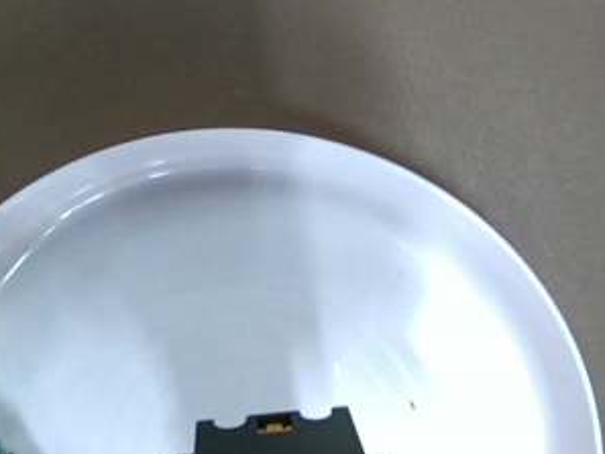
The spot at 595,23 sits 19.8 cm from the camera.
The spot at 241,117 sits 20.2 cm from the camera.
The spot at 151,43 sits 19.9 cm from the camera.
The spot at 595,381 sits 21.3 cm from the camera.
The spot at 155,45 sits 19.9 cm from the camera.
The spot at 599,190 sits 20.4 cm from the camera.
